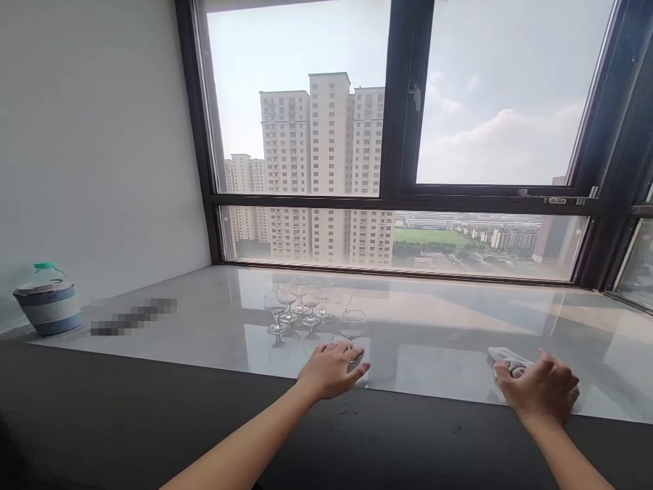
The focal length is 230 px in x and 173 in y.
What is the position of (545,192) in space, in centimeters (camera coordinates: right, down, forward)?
(91.4, -29.3, 80.4)

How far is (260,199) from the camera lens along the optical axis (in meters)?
1.407

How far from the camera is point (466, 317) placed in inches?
24.74

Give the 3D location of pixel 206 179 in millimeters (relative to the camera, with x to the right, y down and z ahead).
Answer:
(-559, -414, 1164)

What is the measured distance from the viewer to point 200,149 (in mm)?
1111

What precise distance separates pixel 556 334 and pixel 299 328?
0.739m

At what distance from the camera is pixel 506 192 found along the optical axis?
82.8 cm

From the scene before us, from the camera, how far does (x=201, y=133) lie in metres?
1.083

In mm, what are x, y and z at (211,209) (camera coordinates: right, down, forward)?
(-561, -236, 1224)

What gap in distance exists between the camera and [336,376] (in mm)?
414

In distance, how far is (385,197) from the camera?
3.096 feet

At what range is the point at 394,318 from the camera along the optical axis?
2.128ft

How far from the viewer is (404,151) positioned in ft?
2.819
